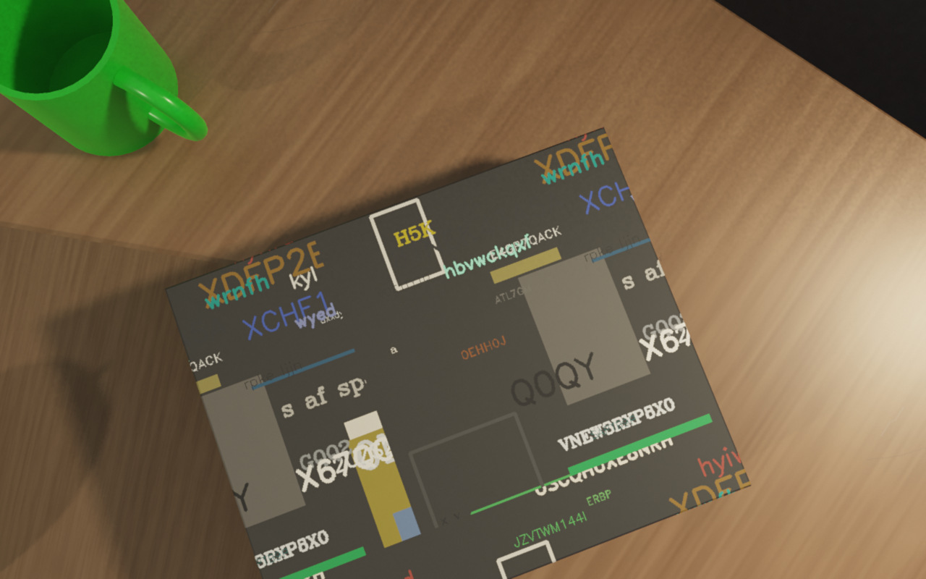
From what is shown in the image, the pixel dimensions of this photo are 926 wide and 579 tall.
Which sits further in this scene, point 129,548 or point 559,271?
point 129,548

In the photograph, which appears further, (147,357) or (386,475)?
(147,357)

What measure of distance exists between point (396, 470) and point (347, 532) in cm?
3.3

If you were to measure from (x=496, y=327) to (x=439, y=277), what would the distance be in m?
0.034

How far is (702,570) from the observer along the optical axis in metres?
0.480

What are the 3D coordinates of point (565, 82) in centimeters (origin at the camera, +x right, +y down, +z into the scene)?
(5.3, -10.8, 51.6)

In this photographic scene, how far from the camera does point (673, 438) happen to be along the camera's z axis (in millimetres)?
427

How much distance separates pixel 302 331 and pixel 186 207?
11.9 centimetres

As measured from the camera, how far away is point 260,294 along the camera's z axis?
0.437 meters

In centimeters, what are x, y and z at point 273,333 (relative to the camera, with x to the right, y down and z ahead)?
(-8.3, 1.9, 43.5)

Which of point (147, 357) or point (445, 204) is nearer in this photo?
point (445, 204)

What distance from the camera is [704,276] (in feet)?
1.643

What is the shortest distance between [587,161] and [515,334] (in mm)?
85

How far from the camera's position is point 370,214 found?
44.2 cm

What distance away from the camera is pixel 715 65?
517mm

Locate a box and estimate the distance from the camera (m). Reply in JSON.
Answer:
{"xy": [458, 380], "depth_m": 0.431}

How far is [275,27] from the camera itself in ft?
1.711

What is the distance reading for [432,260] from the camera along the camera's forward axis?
439 mm
